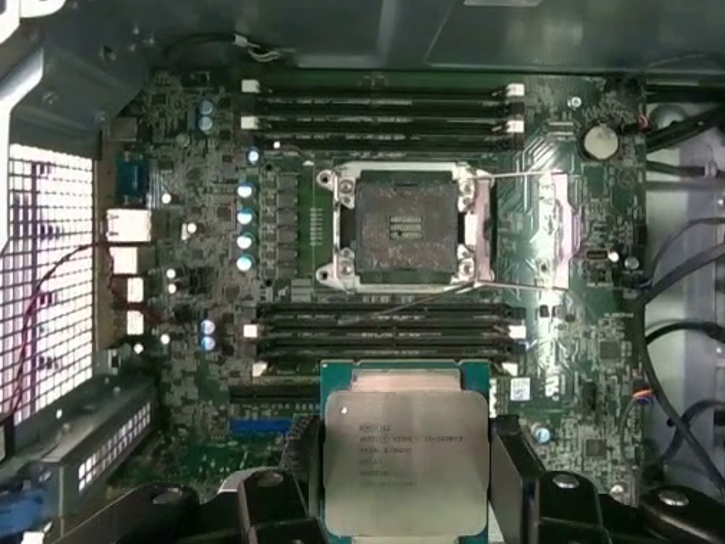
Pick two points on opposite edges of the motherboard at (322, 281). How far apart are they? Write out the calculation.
True span ≈ 30.0 cm
Endpoints: (109, 279), (635, 286)
Apparent span = √((635 - 109)² + (286 - 279)²) = 526 px
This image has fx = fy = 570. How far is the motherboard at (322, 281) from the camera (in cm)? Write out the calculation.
Distance = focal length × true span / apparent span = 570 × 30.0 / 526 = 32.5 cm
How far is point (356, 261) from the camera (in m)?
0.328
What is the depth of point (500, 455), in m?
0.136
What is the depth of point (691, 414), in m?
0.325
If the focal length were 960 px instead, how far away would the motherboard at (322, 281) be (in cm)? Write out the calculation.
Distance = focal length × true span / apparent span = 960 × 30.0 / 526 = 54.8 cm
